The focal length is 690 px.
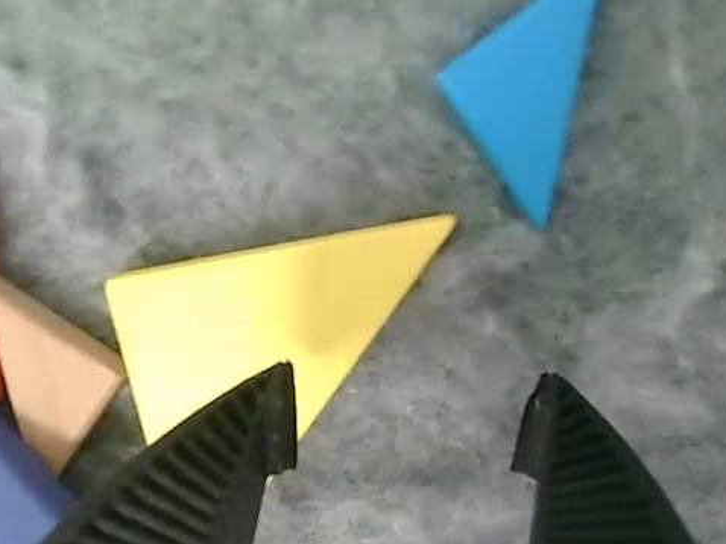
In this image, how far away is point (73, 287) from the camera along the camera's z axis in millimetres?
143

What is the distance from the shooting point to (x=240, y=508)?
0.098 metres

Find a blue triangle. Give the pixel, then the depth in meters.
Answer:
(532, 82), 0.125 meters

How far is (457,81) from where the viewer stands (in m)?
0.125

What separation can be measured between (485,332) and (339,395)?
0.033 metres

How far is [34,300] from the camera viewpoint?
0.473ft

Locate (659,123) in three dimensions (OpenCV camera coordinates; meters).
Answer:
(0.055, -0.027, 0.132)

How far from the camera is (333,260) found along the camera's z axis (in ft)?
0.443

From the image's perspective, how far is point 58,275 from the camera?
143 mm

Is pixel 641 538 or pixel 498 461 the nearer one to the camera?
pixel 641 538

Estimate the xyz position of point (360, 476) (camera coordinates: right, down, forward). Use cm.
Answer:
(-0.1, 4.4, 15.0)

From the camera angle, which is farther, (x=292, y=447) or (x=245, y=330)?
(x=245, y=330)

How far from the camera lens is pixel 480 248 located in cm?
13.8

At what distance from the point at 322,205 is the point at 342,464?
0.184 ft

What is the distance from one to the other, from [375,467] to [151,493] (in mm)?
67

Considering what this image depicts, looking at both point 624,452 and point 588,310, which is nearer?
point 624,452

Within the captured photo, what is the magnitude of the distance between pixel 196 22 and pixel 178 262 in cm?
4.7

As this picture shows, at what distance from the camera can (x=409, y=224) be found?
13.4 cm
